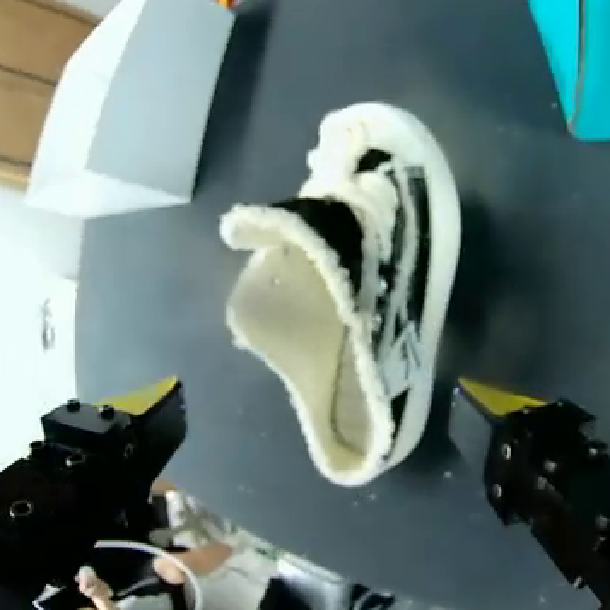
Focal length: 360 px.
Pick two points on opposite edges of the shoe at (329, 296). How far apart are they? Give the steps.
Physical size ≈ 13.6 cm
Endpoints: (226, 304), (451, 287)
Size in pixels = √((451 - 226)² + (304 - 287)²) = 226 px
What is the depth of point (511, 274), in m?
0.21
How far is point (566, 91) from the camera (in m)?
0.17
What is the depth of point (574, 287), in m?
0.19
